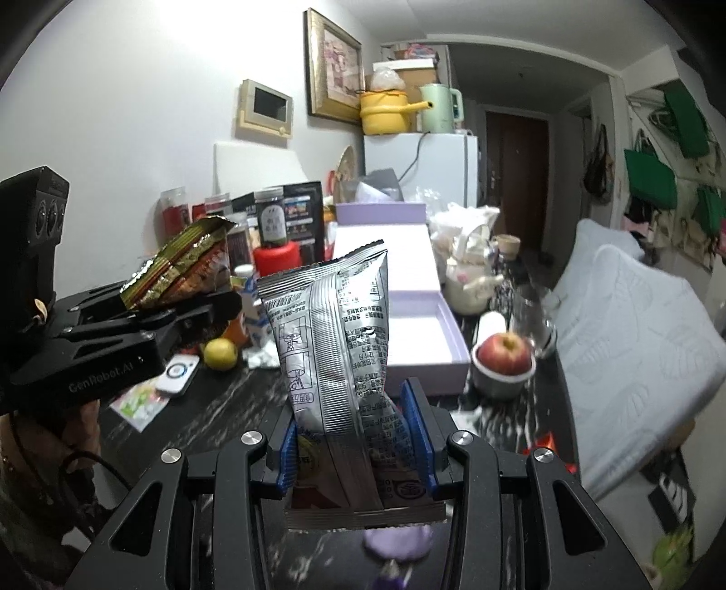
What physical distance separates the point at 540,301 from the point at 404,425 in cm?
45.4

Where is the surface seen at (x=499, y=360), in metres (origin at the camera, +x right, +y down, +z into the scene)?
(0.185, 0.065, 0.327)

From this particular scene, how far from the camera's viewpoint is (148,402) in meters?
0.356

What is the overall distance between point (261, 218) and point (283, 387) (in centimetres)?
31.7

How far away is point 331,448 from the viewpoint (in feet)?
0.267

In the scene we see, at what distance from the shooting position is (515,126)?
8.877 feet

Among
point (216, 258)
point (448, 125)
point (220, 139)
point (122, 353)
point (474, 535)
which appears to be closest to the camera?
point (474, 535)

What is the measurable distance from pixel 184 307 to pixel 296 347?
7.8 cm

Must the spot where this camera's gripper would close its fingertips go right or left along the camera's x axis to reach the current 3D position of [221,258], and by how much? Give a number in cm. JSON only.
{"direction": "left", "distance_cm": 8.0}

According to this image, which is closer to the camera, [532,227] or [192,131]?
[192,131]

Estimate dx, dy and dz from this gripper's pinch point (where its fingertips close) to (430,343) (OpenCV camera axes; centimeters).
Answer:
(13.0, 2.4, 35.4)

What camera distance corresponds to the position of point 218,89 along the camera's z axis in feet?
1.562

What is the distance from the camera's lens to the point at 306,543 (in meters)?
0.200

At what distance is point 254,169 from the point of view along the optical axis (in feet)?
2.172

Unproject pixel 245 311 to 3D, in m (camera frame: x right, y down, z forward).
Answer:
(-0.191, 0.002, 0.452)

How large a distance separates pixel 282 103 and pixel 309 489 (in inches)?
37.20

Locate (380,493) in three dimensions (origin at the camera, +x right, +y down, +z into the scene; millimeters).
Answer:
(8, 63, 82)

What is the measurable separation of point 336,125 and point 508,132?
3186mm

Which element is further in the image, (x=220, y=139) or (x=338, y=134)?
(x=338, y=134)

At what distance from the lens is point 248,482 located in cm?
5.7

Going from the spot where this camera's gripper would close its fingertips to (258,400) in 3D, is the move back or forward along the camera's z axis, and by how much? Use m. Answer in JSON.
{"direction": "forward", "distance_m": 0.253}

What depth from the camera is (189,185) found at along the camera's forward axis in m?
0.509

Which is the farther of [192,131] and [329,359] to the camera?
[192,131]

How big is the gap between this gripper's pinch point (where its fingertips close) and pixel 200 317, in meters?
0.091

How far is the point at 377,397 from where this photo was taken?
0.085 metres

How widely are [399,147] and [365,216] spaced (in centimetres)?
64.9

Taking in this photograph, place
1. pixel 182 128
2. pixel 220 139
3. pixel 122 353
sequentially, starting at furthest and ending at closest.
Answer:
pixel 220 139 → pixel 182 128 → pixel 122 353
